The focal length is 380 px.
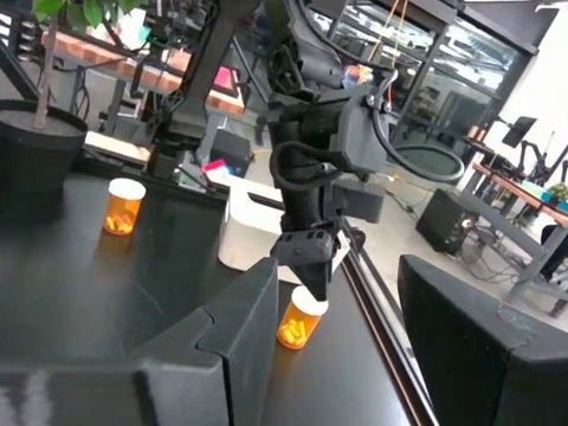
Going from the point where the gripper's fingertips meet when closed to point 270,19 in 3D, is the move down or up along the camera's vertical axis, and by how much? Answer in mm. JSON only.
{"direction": "up", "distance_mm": 237}

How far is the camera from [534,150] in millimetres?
3502

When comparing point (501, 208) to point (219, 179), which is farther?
point (501, 208)

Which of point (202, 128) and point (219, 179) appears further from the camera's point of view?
point (219, 179)

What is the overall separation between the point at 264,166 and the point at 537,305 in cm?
272.4

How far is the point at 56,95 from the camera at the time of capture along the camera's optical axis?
1.708 meters

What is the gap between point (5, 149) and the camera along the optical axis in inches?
20.47

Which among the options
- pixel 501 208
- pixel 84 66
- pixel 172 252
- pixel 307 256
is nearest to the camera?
pixel 307 256

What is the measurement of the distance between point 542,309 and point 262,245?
11.479ft

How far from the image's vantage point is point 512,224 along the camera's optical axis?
3.192m

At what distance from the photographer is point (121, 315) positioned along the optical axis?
0.426 metres

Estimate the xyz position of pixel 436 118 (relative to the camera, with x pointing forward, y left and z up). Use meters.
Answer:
(5.178, -2.098, 1.297)

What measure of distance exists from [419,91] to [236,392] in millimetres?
5619

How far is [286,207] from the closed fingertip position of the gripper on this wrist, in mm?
309

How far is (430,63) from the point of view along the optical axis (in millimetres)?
4977

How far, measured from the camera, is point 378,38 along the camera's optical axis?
4.849 metres

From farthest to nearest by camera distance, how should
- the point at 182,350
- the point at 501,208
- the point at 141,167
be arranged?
the point at 501,208
the point at 141,167
the point at 182,350

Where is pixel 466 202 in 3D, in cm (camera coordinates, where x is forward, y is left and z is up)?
(347.8, -170.1, 9.4)

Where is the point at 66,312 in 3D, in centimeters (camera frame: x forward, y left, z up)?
(40.2, 21.8, -10.1)

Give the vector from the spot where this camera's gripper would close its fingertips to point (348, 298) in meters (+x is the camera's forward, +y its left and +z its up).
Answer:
(0.517, -0.088, -0.122)

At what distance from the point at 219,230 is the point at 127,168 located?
0.672 feet

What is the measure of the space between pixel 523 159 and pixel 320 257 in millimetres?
3849

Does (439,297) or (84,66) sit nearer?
(439,297)

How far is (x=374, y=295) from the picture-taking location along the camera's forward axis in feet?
2.082

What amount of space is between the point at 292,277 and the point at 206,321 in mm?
535

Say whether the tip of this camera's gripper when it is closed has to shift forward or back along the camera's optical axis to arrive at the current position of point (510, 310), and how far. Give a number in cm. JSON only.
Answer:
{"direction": "back", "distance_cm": 3.9}

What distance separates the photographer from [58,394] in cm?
3.7
